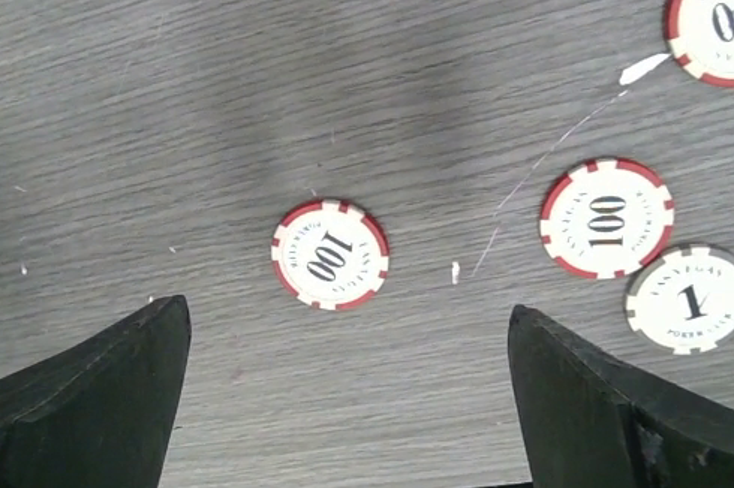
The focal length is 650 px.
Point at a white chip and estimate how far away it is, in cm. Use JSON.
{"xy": [691, 294], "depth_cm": 20.8}
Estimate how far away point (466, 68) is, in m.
0.19
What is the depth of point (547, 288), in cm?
21.7
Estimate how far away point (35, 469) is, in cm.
8.0
